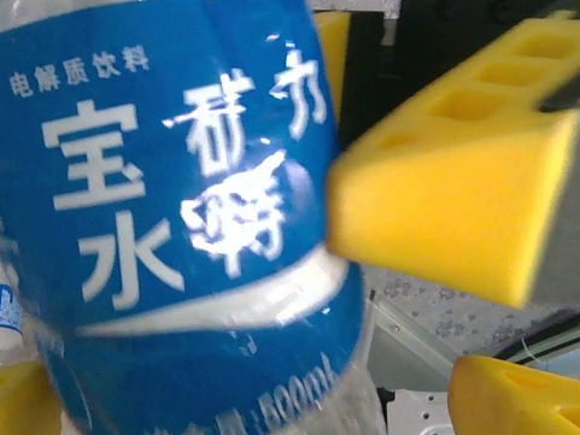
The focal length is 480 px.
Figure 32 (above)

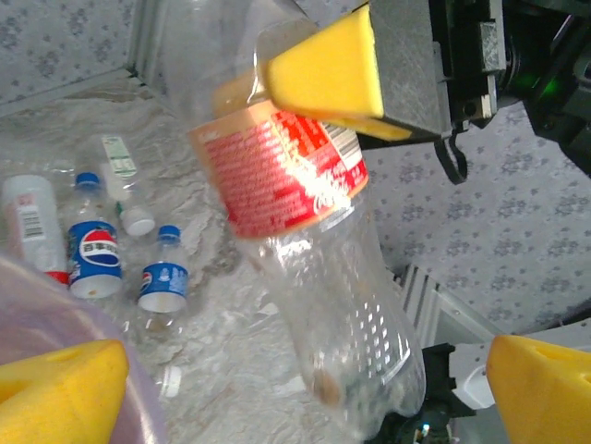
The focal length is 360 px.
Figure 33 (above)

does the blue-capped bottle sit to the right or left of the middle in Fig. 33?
left
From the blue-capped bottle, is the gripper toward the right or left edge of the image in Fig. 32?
right
